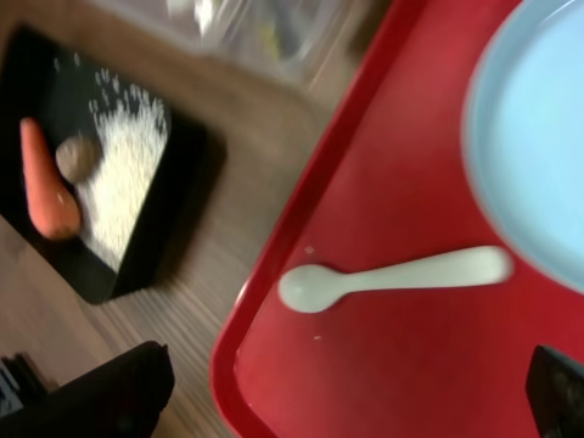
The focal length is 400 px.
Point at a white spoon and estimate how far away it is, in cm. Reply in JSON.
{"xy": [472, 267], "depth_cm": 23.1}
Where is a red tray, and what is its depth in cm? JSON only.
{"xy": [402, 364], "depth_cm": 25.5}
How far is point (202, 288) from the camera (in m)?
0.332
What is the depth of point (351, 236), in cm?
27.4
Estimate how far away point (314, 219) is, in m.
0.287
